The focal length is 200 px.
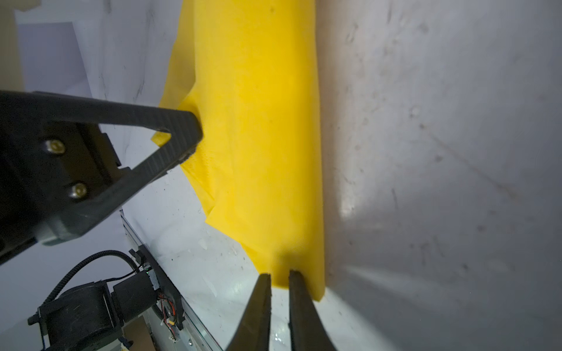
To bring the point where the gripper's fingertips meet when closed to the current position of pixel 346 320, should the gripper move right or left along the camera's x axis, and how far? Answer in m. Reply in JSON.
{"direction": "right", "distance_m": 0.033}

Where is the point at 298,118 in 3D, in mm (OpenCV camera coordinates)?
(7, -17, 71)

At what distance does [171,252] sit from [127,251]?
0.49m

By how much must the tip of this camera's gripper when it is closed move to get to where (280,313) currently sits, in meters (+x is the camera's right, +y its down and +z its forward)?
(0.003, 0.037, 0.034)

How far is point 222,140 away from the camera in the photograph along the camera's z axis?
0.333ft

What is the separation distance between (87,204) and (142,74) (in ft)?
0.52

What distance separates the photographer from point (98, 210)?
98mm

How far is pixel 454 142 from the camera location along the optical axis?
5.3 centimetres

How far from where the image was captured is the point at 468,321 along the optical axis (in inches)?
2.39

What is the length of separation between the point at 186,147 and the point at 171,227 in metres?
0.19

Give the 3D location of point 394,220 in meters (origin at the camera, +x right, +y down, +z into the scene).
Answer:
(0.040, 0.016, 0.068)

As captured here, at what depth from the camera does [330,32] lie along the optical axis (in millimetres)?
66

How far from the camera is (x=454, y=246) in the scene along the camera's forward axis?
59 mm

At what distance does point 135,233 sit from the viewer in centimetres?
47.4

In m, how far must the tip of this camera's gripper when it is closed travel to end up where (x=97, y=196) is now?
0.10

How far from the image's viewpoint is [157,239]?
0.32 meters

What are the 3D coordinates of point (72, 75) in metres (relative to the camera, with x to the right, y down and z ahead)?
(-0.485, -0.209, 0.464)

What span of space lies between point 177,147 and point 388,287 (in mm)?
116

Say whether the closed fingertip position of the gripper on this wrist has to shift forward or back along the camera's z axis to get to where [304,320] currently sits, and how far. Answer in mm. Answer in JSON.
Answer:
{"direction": "back", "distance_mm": 30}

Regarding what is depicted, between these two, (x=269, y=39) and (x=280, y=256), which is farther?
(x=280, y=256)

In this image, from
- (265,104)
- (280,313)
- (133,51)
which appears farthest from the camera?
(133,51)

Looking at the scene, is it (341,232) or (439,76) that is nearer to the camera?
(439,76)

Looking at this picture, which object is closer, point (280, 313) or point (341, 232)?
point (341, 232)

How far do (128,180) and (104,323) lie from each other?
32.3 centimetres

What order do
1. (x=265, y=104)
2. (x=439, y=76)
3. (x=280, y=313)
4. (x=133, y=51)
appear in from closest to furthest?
(x=439, y=76) → (x=265, y=104) → (x=280, y=313) → (x=133, y=51)

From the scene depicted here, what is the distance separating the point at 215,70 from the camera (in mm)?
87

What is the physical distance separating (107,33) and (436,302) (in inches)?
15.56
